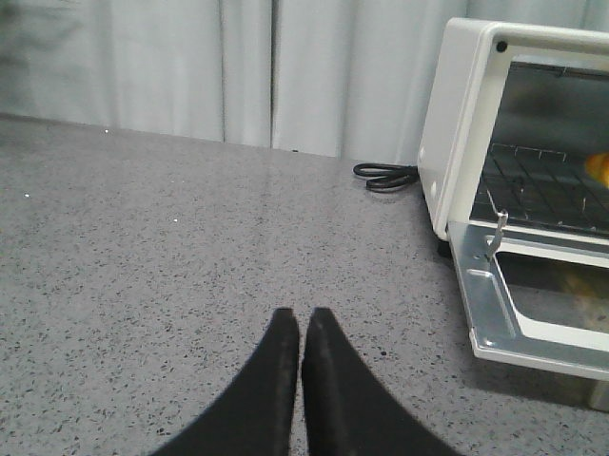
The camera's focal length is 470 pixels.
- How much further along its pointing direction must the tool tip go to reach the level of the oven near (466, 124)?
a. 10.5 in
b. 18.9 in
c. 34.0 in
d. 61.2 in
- a
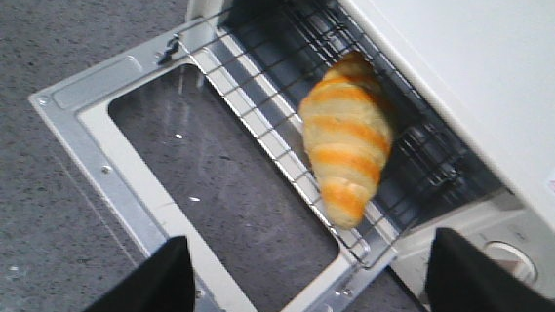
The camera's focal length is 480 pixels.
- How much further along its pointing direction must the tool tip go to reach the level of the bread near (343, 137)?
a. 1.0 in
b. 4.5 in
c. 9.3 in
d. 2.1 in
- c
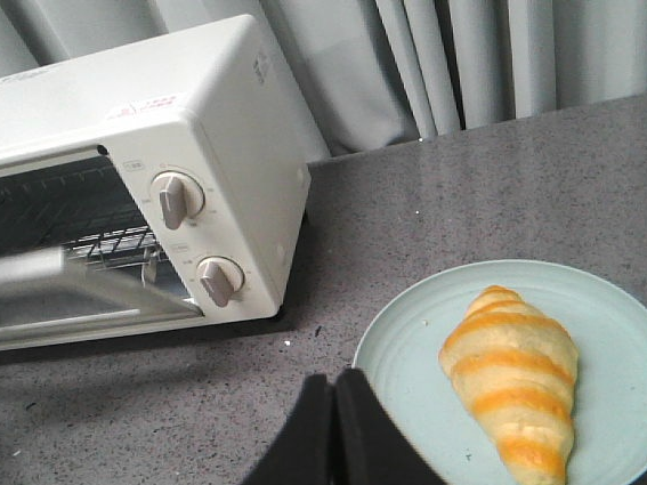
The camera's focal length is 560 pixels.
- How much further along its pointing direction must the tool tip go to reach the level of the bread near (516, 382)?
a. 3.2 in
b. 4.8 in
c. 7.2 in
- c
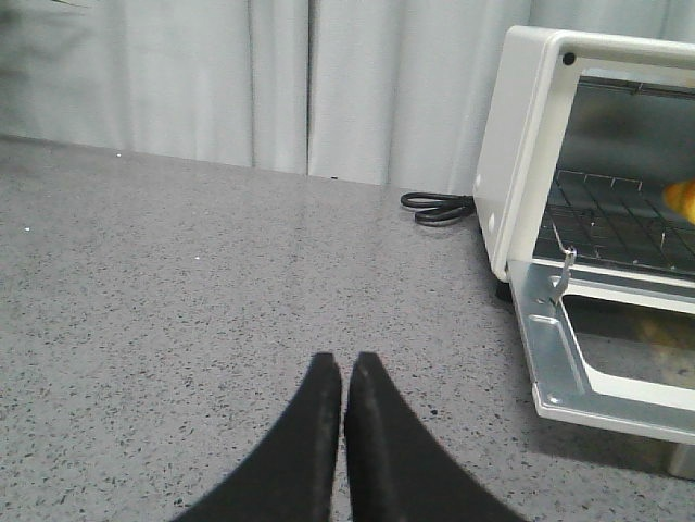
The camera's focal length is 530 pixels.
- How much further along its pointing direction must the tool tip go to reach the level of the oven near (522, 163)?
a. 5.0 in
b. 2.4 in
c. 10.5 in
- c
